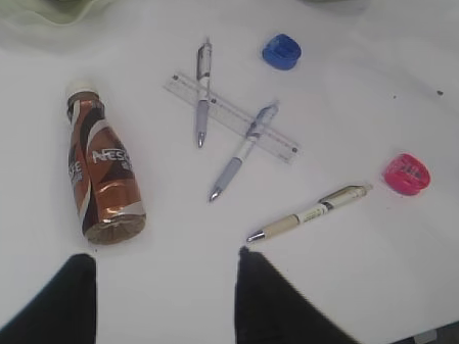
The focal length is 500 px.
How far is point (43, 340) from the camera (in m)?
0.081
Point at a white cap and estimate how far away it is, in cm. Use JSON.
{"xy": [77, 86], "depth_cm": 49.9}
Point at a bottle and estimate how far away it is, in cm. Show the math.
Location: (106, 191)
Edge pixels: (68, 167), (126, 154)
Size in the image = √((126 − 68)² + (167 − 154)²) = 59 px
Physical size ≈ 5.3 cm
Depth = focal length × physical size ÷ size in the image = 500 × 5.3 ÷ 59 = 44.9 cm
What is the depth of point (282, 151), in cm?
53.2
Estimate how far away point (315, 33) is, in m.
0.622
